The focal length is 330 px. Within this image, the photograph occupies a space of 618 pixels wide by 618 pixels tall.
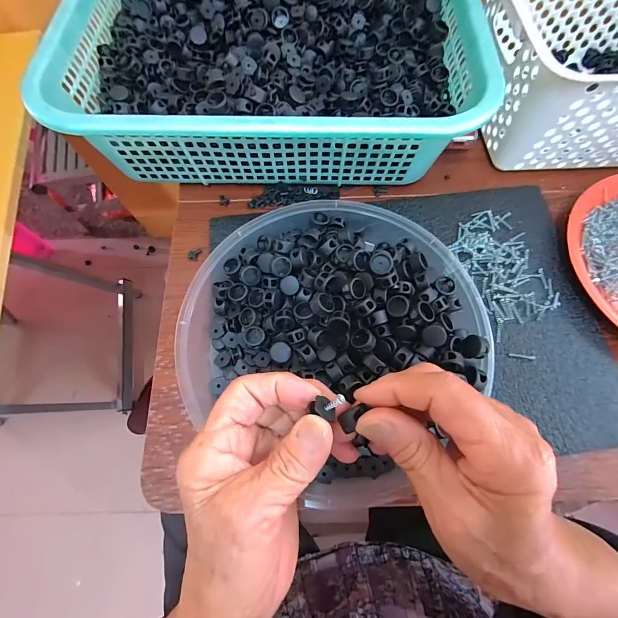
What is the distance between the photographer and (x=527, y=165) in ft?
1.114

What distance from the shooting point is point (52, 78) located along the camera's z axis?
278 mm

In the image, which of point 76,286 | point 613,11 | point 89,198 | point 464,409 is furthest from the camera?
point 89,198

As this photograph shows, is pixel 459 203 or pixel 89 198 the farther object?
pixel 89 198

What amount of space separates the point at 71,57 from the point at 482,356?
0.438 m

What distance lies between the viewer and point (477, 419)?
0.449 ft

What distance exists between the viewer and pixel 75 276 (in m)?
0.752

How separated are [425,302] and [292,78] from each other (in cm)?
23.0

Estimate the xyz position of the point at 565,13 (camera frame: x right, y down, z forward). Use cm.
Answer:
(28.7, -33.1, 36.6)

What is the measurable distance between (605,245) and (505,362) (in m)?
0.159

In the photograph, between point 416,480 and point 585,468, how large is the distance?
206mm

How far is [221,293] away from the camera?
27.4cm

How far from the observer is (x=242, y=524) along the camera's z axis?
139 millimetres

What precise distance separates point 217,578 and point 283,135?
29.0 centimetres

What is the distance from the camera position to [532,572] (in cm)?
13.6

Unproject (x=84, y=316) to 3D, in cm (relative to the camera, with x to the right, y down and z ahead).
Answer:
(-59.8, 2.1, 87.4)

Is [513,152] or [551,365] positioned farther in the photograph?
[513,152]

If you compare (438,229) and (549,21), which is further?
(549,21)

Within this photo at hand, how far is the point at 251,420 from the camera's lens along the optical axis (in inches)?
6.80

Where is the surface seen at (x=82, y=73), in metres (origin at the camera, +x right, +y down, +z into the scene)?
(-0.213, -0.221, 0.308)

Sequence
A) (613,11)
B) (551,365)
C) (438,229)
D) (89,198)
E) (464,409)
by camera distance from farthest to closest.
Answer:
(89,198) > (613,11) > (438,229) > (551,365) > (464,409)

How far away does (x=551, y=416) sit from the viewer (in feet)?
0.853

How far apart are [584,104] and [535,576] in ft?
1.105
